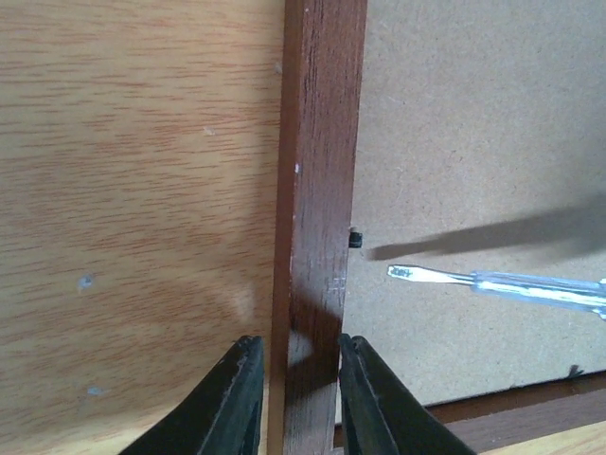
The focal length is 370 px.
> Depth estimate for the orange-brown wooden table located at <143, 190>, please. Reply in plain English.
The z-distance from the camera to the orange-brown wooden table located at <143, 190> is 0.088 metres.
> Are the camera and the small black clip located at <357, 240> more than 0.06 metres apart?
Yes
> Given 0.15 metres, is the plain brown backing board located at <473, 114> nearer the camera than that?
Yes
> Which one is more in the foreground, point <248, 399> or the screwdriver located at <492, 281>? Reply in plain English.
Depth-wise, of point <248, 399> and the screwdriver located at <492, 281>, the nearer is point <248, 399>.
> Could you estimate how far point <236, 241> is from the camera? Reply in plain English.
Point <236, 241> lies at roughly 0.098 metres from the camera.
> Point <397, 286> — depth? Reply in plain English.
The distance from the camera to point <397, 286> comes out to 0.111 metres.
> Taking depth into account, what's the distance between the screwdriver located at <492, 281> and the orange-brown wooden table located at <143, 190>? Reply in plain English.
A straight line from the screwdriver located at <492, 281> to the orange-brown wooden table located at <143, 190> would be 0.105 metres long.
